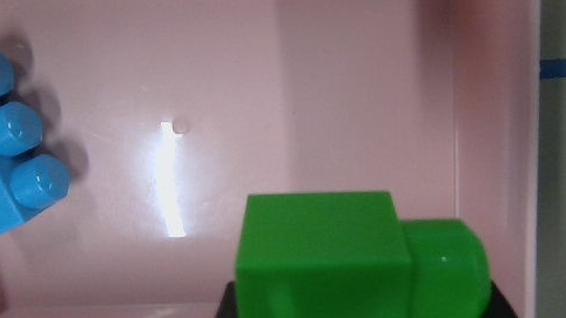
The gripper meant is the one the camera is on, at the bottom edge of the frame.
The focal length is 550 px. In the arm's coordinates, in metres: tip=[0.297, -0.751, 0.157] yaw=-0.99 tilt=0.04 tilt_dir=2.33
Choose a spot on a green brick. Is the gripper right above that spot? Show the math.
Green brick: at (329, 281)
Where the gripper would land: (358, 307)
Error right in the image ≈ -0.008 m
Error up in the image ≈ 0.027 m
Image right, in the arm's axes = (cos(yaw), sin(yaw)) = (cos(-0.99), sin(-0.99)) = (0.549, -0.836)
Image up, in the arm's axes = (-sin(yaw), cos(yaw)) = (0.836, 0.549)
Move = error right · image right + error up · image up = -0.008 · (0.549, -0.836) + 0.027 · (0.836, 0.549) = (0.018, 0.022) m
Goal = tip + move = (0.297, -0.751) + (0.018, 0.022) = (0.315, -0.729) m
Distance to move = √(0.018² + 0.022²) = 0.028 m
Lined up (within 0.02 m)? 0.028 ≥ 0.02, so no
